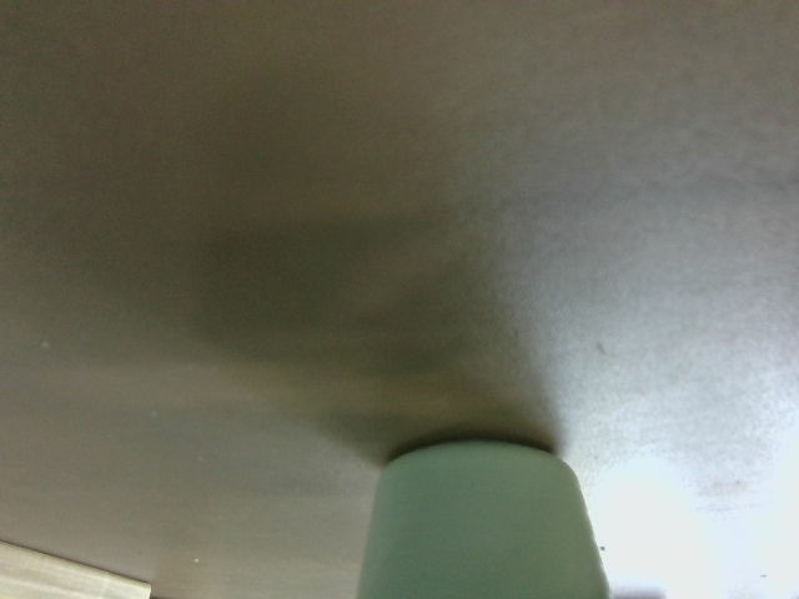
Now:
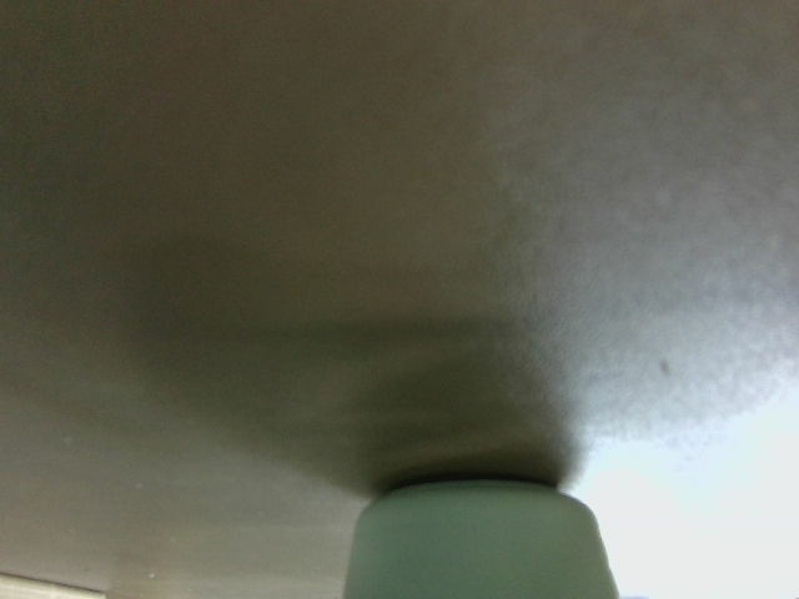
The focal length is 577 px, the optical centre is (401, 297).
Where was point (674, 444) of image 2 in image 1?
[629, 414]
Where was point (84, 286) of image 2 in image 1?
[188, 288]
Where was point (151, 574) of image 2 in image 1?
[196, 560]
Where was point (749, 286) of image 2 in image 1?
[642, 281]
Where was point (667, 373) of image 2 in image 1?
[604, 350]
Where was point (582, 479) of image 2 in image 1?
[562, 450]
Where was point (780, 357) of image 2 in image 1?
[685, 335]
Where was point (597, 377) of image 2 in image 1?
[552, 353]
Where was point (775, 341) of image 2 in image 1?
[676, 322]
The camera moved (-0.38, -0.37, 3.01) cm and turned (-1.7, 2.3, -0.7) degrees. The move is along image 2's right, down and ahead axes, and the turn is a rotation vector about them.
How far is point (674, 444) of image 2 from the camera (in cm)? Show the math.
Same point in image 1: (629, 414)
Lens distortion: small
With the camera's turn undone = (629, 414) rotated by (1.7, -2.3, 0.7) degrees = (600, 397)
Parallax in x = 600 − 674 = -74 px
Pixels from centre = 600 − 401 = 199 px
Depth = (focal length × move right − pixels from centre × move ahead) ÷ parallax = (577 × (-0.38) − 199 × 3.01) ÷ (-74) = (-219.26 − 598.99) ÷ (-74) = -818.25 ÷ (-74) = 11.1 cm
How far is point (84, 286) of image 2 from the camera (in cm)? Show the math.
Same point in image 1: (188, 288)
Lens distortion: small
With the camera's turn undone = (188, 288) rotated by (1.7, -2.3, 0.7) degrees = (161, 268)
Parallax in x = 161 − 84 = 77 px
Pixels from centre = 161 − 401 = -240 px
Depth = (focal length × move right − pixels from centre × move ahead) ÷ parallax = (577 × (-0.38) − (-240) × 3.01) ÷ 77 = (-219.26 − (-722.4)) ÷ 77 = 503.14 ÷ 77 = 6.5 cm
